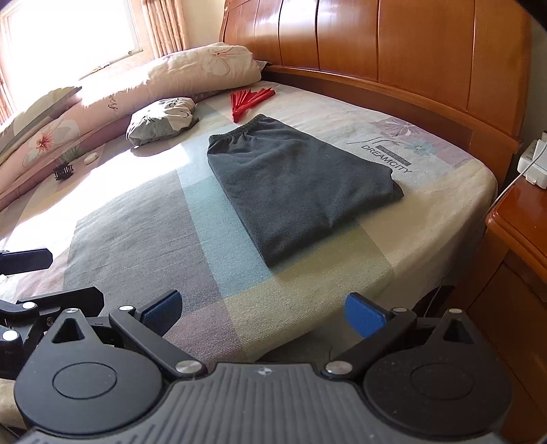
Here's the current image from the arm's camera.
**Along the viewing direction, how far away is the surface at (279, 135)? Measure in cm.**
42.9 cm

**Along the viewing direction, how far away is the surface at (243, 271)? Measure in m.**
0.271 m

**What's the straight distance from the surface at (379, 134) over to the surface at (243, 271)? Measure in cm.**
37.7 cm

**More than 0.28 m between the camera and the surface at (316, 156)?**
yes

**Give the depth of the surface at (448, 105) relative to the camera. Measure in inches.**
14.2 in

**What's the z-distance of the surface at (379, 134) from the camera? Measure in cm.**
43.5 cm

